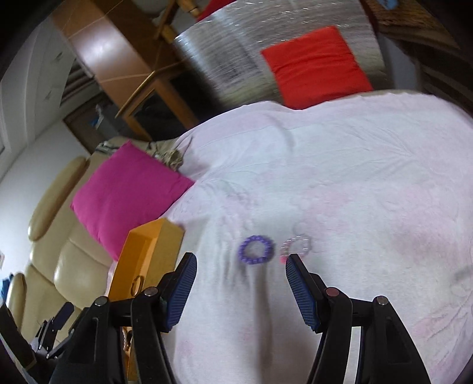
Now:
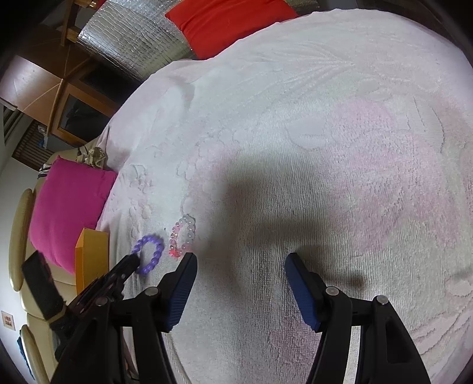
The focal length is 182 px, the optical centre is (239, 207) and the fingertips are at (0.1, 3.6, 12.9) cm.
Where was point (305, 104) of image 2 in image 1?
[389, 182]
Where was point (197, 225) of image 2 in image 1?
[312, 243]
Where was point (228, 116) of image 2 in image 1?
[337, 174]
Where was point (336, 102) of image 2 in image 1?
[405, 185]
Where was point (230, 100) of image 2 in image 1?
[334, 161]
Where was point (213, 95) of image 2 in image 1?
[316, 150]
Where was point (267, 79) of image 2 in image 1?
[363, 155]
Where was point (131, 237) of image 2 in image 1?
[223, 240]
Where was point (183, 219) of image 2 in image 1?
[297, 237]
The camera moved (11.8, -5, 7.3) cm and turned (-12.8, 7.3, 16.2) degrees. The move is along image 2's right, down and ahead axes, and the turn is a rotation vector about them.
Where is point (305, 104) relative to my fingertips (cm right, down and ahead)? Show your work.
Match in image 1: (389, 182)
Lens distortion: too large to triangulate
Depth ≈ 14.6 cm
Right of the camera ≈ 6.3 cm
Down from the camera ≈ -9.9 cm
From the fingertips = (right, down, depth) - fingertips = (6.3, -9.9, 14.6) - (0.1, 3.6, 12.9) = (6.2, -13.5, 1.7) cm
Is that point where the fingertips would close? no
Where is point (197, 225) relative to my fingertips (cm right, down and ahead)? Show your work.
Match in image 1: (312, 243)
Lens distortion: too large to triangulate
Depth ≈ 18.3 cm
Right of the camera = (x - centre x) * depth / focal length = (197 - 239) * 18.3 / 182 = -4.2 cm
Down from the camera = (y - centre y) * depth / focal length = (225 - 207) * 18.3 / 182 = 1.8 cm
From the fingertips = (right, down, depth) - fingertips = (-4.2, 1.8, 18.3) - (0.1, 3.6, 12.9) = (-4.3, -1.8, 5.4) cm
Is that point where the fingertips would close? no
